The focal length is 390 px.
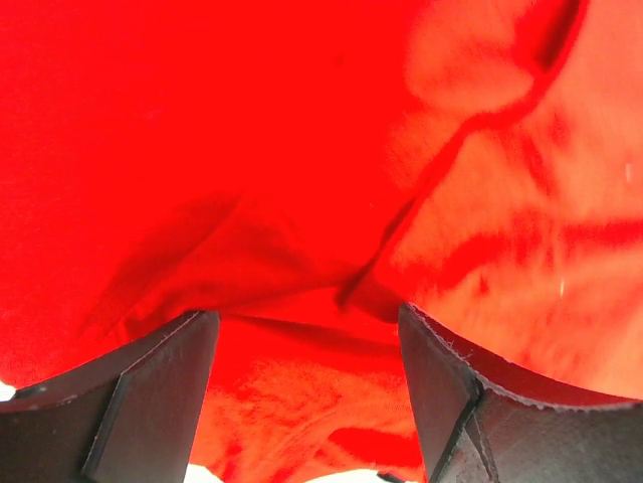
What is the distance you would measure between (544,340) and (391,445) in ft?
0.292

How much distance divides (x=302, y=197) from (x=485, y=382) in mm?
78

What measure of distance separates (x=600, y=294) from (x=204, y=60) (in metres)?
0.195

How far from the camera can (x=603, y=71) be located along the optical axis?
137 mm

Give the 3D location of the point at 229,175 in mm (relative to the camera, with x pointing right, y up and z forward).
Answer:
(-30, 21, 121)

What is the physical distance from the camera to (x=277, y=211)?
0.417 ft

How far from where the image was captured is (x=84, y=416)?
66 millimetres

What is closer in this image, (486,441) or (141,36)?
(486,441)

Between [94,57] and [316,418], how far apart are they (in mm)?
145

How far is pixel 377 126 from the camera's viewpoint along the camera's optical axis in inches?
4.93

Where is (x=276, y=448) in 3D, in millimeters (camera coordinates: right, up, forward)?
(-21, -84, 161)

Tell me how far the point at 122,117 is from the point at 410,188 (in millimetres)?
91

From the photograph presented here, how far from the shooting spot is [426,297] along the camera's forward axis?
5.95 inches

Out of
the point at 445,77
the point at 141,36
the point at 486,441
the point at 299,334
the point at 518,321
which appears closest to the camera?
the point at 486,441

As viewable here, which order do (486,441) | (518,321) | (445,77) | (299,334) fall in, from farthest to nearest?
(518,321), (299,334), (445,77), (486,441)

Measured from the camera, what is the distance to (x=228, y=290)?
13.3cm

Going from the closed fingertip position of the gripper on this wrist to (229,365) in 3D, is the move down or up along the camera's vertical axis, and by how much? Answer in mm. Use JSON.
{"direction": "down", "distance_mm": 21}

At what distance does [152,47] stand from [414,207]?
0.093 metres

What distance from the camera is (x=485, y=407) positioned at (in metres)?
0.070

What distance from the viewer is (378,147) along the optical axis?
0.128 metres

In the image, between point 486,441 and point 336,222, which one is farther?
point 336,222

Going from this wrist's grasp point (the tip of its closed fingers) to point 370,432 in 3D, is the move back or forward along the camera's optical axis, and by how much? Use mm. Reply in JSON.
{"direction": "forward", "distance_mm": 35}

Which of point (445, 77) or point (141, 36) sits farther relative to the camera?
point (445, 77)

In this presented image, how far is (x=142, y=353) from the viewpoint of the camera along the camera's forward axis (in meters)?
0.093

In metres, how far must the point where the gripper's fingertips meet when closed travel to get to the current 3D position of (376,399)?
0.053

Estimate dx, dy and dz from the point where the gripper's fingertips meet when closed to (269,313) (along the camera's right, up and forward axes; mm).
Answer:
(-13, 0, -7)

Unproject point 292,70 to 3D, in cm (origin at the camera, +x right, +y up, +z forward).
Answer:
(-1.0, 5.0, 11.2)
